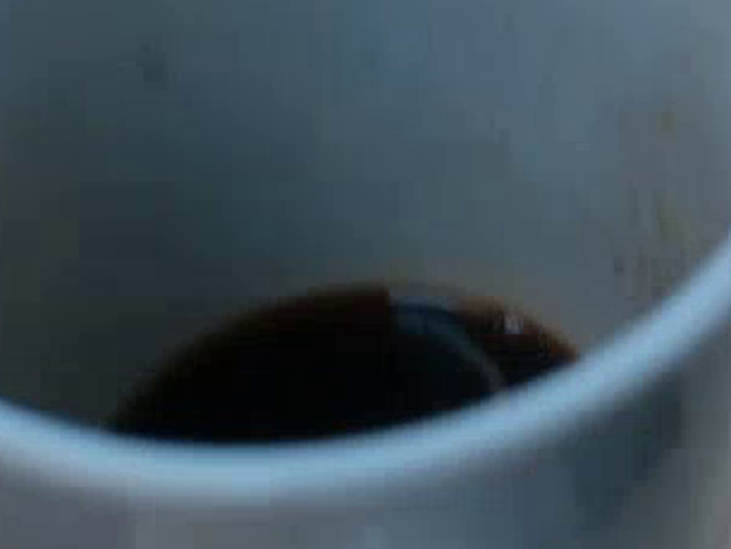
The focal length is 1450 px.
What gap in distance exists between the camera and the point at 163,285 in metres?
0.180

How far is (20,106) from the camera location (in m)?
0.151

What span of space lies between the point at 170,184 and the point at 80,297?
17 mm

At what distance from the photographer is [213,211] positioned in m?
0.179

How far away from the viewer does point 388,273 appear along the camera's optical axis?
0.190 metres

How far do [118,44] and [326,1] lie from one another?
2.4 centimetres

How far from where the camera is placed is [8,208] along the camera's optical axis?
0.153m

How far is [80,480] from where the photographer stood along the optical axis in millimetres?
100

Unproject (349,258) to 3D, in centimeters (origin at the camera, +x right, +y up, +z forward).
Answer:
(-0.2, 0.2, 18.9)

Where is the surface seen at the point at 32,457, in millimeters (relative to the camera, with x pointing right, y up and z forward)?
(-23, -13, 102)

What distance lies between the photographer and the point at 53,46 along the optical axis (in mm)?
153

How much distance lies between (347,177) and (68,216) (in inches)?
1.43

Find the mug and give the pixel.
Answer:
(292,110)

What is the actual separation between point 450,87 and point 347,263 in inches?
1.21

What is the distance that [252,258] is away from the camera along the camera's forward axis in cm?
18.6

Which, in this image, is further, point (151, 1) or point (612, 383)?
point (151, 1)
